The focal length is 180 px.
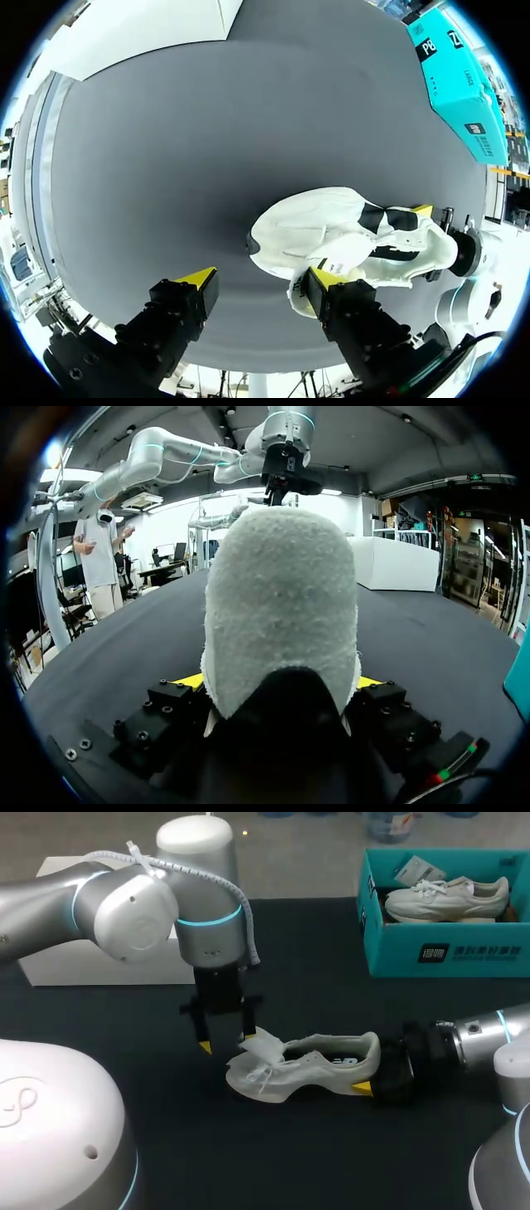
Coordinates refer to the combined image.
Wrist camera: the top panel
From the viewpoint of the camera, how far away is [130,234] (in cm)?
21.2

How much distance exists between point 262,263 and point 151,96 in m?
0.27

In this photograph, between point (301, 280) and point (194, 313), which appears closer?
point (194, 313)

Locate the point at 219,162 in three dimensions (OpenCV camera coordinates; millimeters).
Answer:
(-53, -48, 201)

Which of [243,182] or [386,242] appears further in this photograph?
[243,182]

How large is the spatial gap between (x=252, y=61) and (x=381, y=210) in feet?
0.81

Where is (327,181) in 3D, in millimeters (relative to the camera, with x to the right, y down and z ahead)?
(80, -28, 209)

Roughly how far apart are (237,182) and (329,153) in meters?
0.12

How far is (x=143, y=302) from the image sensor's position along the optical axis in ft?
0.77

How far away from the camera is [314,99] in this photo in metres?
0.19

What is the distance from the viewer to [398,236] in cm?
13.6

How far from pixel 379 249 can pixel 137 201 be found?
13.58 inches

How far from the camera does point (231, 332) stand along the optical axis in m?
0.25

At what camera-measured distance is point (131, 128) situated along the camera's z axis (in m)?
0.18

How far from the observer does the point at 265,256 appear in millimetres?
165

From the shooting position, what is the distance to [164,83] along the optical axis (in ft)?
0.58

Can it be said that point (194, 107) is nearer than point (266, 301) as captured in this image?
Yes
